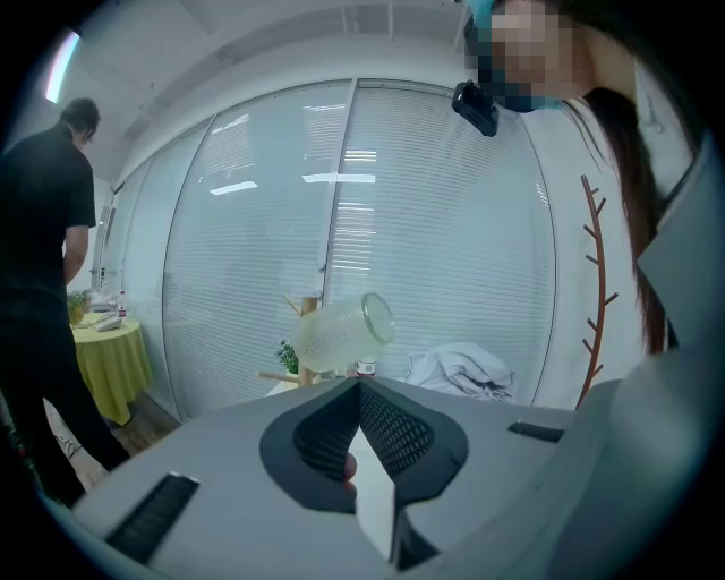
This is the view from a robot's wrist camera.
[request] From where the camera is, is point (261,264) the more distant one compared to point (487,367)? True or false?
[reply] True
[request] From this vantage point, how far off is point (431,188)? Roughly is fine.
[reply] Approx. 599 mm
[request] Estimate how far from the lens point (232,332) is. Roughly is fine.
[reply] Approx. 654 mm
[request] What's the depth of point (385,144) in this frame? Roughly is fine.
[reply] Approx. 611 mm
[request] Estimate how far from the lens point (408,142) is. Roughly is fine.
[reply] Approx. 604 mm
